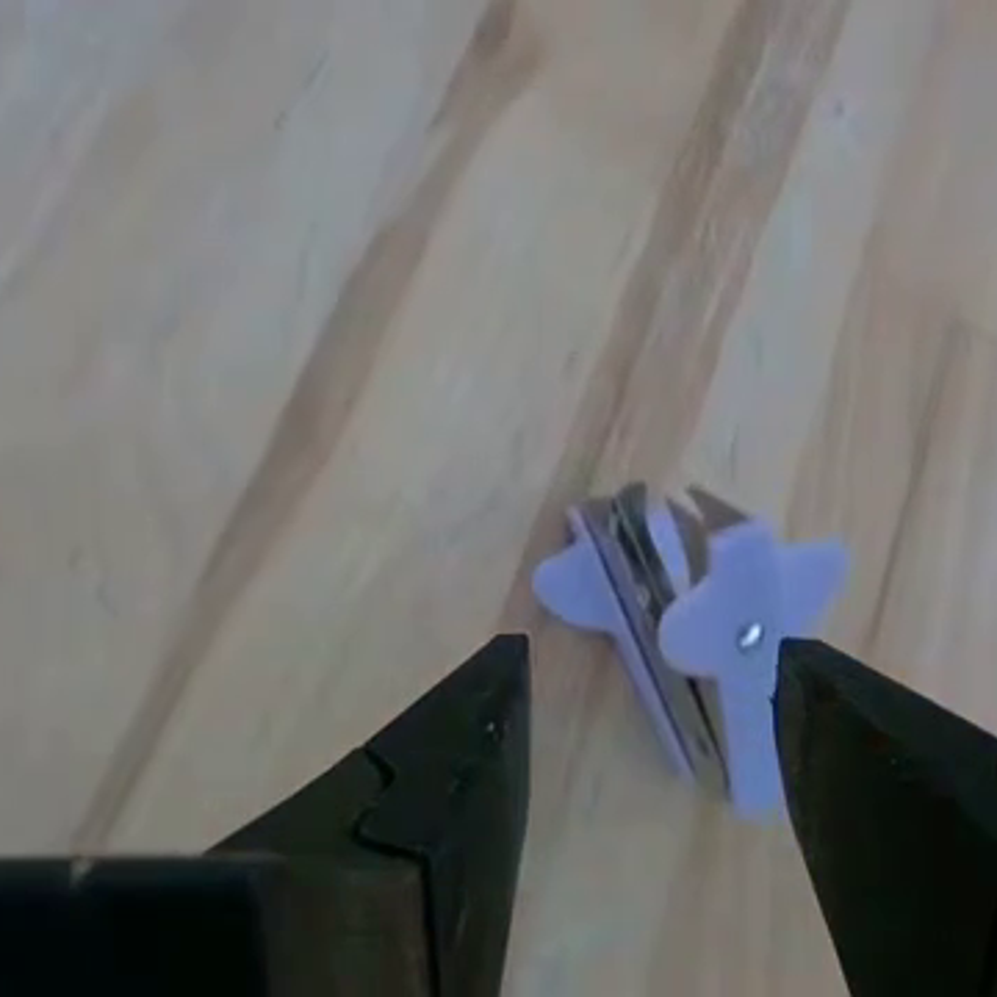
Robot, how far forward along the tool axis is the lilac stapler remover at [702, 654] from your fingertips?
16 millimeters

